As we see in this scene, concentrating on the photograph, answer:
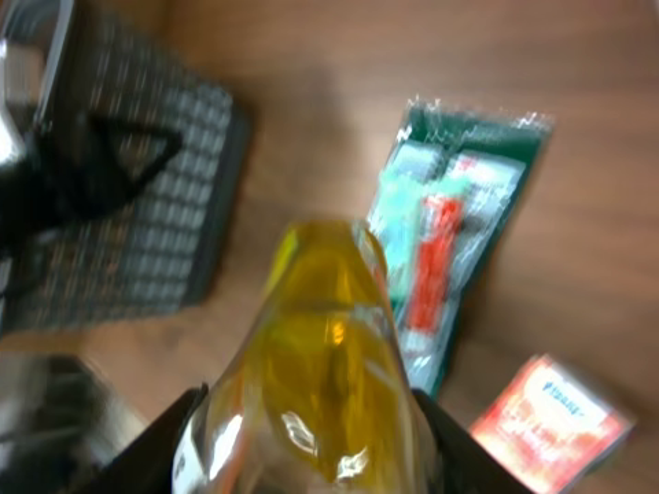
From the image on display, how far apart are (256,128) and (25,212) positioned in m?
0.406

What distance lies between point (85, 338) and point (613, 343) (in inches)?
36.08

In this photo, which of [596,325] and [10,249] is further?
[596,325]

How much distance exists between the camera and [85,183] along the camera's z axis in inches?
11.04

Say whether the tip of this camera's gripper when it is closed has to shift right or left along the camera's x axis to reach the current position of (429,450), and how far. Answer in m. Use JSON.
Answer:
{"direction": "right", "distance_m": 0.022}

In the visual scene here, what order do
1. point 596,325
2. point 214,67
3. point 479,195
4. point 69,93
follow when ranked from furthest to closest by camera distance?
point 214,67 > point 69,93 > point 479,195 > point 596,325

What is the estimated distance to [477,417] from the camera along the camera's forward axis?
40.0cm

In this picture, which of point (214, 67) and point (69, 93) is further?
point (214, 67)

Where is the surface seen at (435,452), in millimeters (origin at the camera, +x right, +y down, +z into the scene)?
(17, 33, 71)

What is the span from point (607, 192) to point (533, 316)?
11.5cm

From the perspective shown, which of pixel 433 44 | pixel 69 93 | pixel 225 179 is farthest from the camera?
pixel 225 179

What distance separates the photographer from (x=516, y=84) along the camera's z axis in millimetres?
420

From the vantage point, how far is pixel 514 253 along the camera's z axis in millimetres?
400

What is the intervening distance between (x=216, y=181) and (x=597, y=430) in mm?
520

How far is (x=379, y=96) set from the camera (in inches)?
20.28

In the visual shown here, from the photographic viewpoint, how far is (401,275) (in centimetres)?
42.4

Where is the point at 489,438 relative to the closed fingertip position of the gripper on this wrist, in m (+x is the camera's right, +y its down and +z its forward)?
(0.106, 0.087, 0.192)

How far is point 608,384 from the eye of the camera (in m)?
0.345

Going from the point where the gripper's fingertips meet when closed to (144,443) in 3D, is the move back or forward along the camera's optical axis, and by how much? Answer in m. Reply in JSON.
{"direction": "back", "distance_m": 0.028}

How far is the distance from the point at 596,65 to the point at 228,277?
0.490 meters

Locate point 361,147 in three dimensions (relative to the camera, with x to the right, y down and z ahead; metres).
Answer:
(0.037, -0.116, 0.520)

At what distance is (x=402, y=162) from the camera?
468 mm

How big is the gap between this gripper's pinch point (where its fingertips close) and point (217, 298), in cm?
57.6

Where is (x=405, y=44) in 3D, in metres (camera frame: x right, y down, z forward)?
(0.085, -0.227, 0.502)

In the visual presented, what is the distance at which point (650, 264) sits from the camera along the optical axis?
1.116 feet

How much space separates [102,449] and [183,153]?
2434mm

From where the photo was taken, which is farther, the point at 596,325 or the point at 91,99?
the point at 91,99
